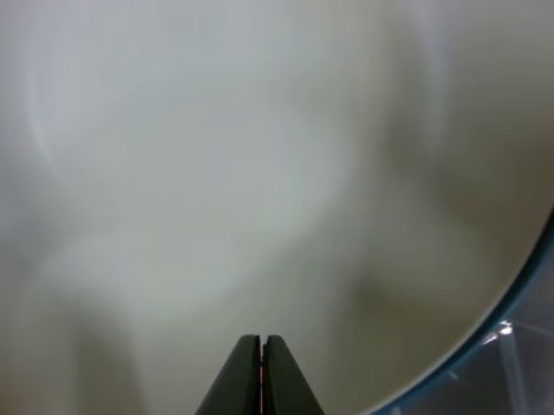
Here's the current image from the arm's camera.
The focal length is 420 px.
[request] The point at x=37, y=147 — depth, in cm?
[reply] 15.0cm
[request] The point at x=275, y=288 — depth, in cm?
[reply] 16.2cm
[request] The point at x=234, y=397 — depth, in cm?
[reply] 6.5cm
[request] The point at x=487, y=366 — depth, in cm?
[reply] 21.6cm
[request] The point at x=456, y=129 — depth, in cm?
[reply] 15.4cm
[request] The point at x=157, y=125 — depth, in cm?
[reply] 15.8cm
